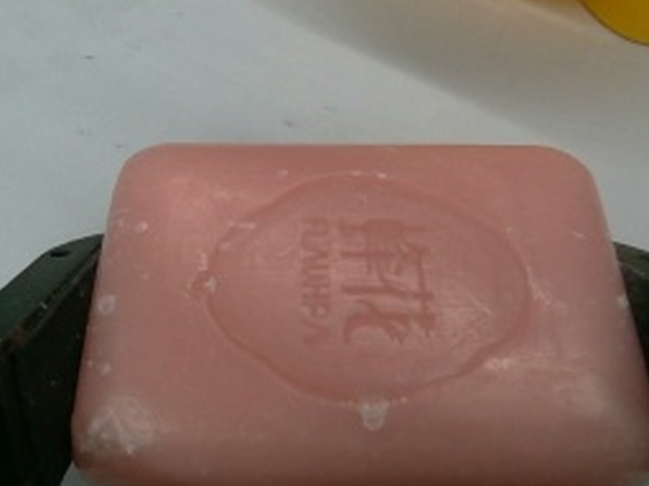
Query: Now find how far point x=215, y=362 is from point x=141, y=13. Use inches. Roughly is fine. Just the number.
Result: 4
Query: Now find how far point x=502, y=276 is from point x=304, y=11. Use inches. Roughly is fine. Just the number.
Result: 4
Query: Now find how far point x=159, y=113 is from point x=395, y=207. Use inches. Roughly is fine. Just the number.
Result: 3
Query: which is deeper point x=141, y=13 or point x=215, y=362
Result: point x=141, y=13
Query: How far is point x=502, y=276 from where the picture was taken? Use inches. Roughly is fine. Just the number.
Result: 3
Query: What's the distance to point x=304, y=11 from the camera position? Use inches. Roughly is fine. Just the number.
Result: 6
